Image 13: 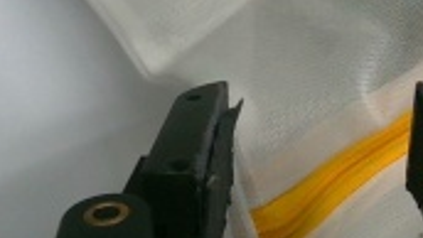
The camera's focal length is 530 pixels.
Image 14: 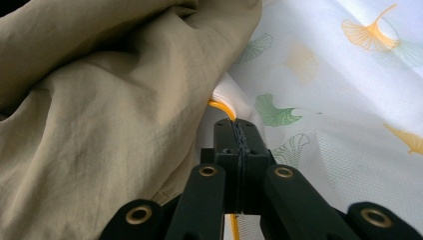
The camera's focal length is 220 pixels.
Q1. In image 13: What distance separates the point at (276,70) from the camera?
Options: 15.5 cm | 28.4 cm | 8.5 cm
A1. 15.5 cm

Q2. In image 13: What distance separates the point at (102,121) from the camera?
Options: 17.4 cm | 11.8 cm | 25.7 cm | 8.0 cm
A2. 17.4 cm

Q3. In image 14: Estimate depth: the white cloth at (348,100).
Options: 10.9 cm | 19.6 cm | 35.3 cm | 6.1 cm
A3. 19.6 cm

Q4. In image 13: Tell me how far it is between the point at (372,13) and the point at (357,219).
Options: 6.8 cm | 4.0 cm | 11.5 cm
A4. 6.8 cm

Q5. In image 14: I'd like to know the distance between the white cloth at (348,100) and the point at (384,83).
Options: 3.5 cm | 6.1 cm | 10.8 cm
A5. 3.5 cm

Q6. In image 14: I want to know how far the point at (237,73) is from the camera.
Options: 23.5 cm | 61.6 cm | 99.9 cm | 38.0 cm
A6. 23.5 cm

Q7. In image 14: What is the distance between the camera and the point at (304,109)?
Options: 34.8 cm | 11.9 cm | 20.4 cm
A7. 20.4 cm

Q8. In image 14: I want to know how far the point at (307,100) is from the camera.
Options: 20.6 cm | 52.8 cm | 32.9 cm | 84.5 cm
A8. 20.6 cm

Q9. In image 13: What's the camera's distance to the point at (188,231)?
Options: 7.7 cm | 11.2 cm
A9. 7.7 cm

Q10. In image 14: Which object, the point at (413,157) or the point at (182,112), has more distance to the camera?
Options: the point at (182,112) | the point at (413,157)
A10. the point at (413,157)

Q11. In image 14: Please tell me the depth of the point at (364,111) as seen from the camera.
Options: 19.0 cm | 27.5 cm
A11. 19.0 cm

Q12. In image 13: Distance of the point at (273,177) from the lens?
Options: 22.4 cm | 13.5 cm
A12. 13.5 cm

